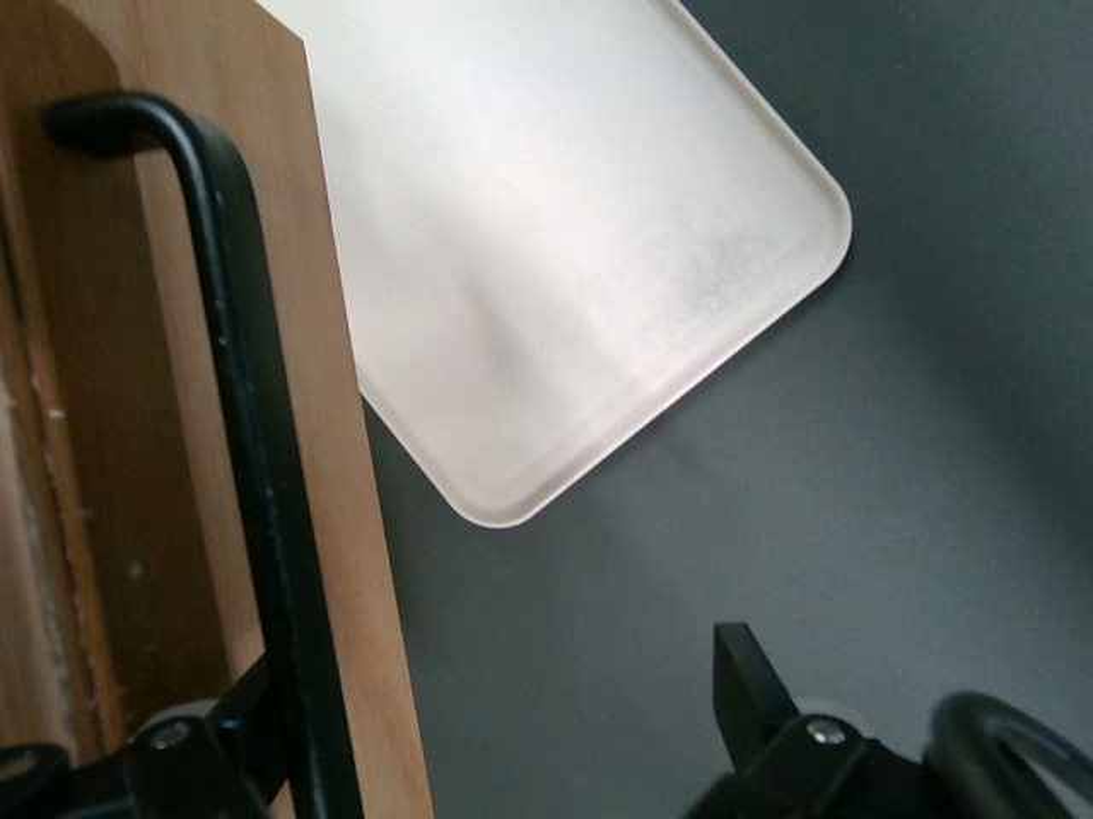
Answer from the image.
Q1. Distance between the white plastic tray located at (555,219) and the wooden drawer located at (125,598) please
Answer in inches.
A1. 11

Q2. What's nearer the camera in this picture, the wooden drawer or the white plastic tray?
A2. wooden drawer

